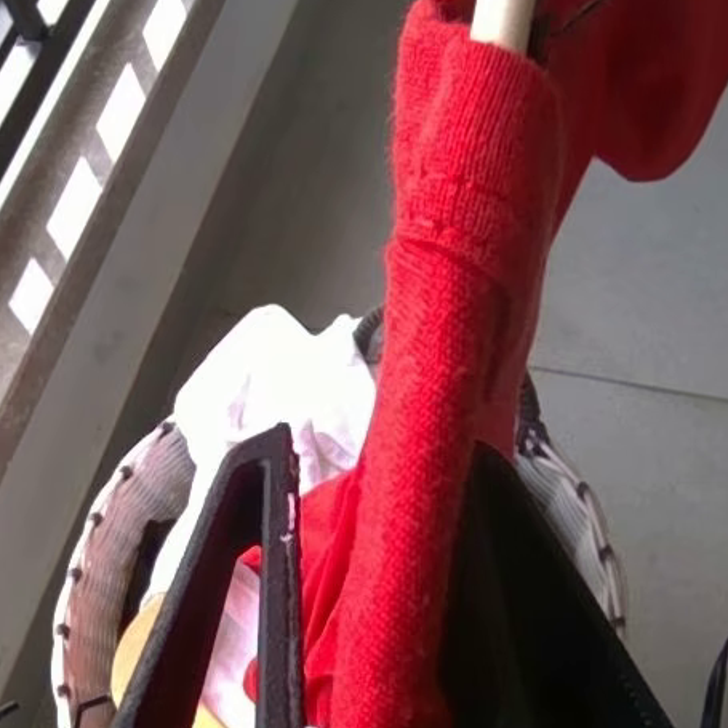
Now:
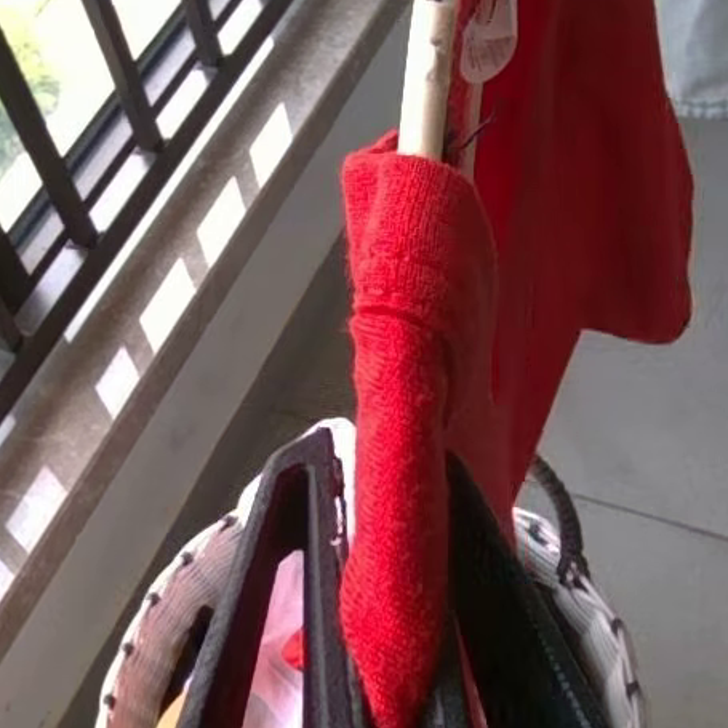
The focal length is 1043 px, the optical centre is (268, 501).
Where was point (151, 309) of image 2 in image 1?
[57, 213]
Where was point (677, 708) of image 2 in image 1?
[646, 568]
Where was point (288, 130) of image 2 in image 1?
[181, 5]
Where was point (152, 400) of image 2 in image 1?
[70, 311]
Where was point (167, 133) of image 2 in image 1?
[50, 19]
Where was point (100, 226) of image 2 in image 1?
out of view
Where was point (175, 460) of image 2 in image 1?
[103, 373]
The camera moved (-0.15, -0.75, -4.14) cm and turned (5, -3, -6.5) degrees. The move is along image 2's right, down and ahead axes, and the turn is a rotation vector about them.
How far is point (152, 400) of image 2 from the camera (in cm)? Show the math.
In image 1: (70, 311)
Lens distortion: small
Without the rotation = (70, 311) rotated by (-5, 3, 6.5) degrees = (145, 387)
Parallax in y = 387 - 400 = -13 px
Pixels from centre = 387 - 501 = -114 px
Depth = (focal length * move down - pixels from centre * move ahead) / parallax = (1043 * (-0.75) - (-114) * (-4.14)) / (-13) = (-782.25 - 471.96) / (-13) = -1254.21 / (-13) = 96.5 cm
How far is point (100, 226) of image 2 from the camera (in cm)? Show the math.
In image 1: out of view, so can't triangulate
Estimated depth: about 99.3 cm
